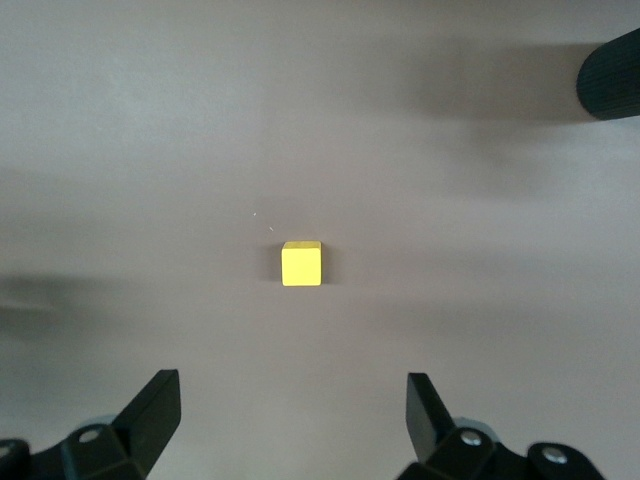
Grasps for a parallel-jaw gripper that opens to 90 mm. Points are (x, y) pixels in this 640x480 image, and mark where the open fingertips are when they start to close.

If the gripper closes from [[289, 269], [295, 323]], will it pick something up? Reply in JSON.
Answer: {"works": false, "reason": "finger_hits_object"}

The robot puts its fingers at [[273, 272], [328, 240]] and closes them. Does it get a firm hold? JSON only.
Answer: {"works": true}

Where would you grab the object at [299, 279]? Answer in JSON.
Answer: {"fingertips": [[277, 261], [328, 260]]}

